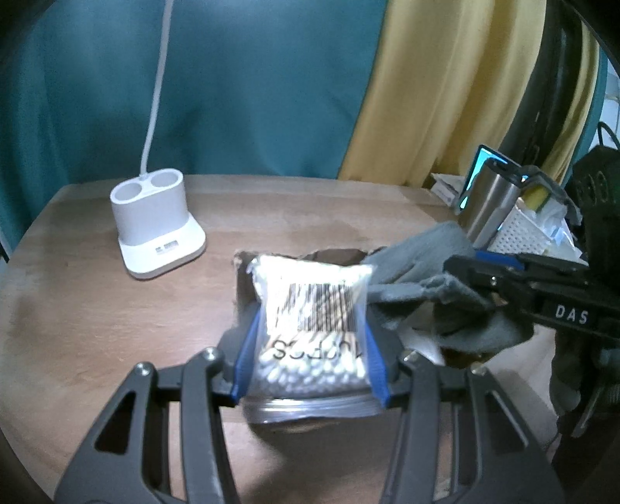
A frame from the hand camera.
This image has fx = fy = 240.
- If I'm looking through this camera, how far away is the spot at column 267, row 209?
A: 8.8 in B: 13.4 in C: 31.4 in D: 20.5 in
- B: 13.4 in
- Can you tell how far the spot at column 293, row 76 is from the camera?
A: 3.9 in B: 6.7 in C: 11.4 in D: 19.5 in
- C: 11.4 in
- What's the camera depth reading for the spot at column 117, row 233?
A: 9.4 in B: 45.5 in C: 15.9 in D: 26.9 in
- A: 9.4 in
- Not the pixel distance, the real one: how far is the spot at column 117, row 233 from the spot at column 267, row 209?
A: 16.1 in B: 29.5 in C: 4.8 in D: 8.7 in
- D: 8.7 in
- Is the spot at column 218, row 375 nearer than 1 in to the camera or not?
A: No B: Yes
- A: No
